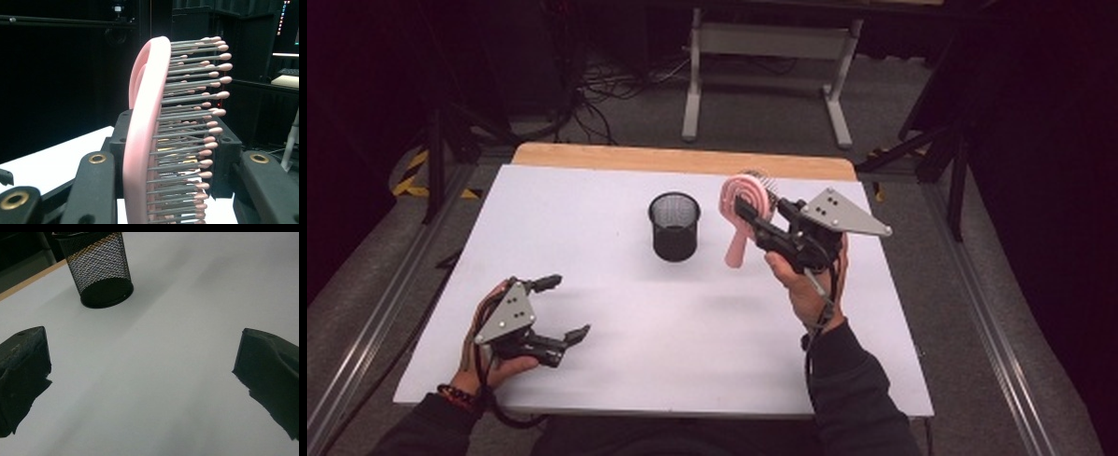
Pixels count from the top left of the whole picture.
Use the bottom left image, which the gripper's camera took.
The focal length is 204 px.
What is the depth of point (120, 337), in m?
0.230
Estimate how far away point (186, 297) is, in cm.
26.6
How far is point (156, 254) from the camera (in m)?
0.405
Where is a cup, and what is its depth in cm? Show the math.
Pixel: (100, 272)
Opposite edges: (71, 271), (126, 260)
Apparent span = √((126 − 71)² + (271 − 260)²) = 56 px
Physical span ≈ 7.6 cm
Depth = focal length × physical span / apparent span = 204 × 7.6 / 56 = 27.7 cm
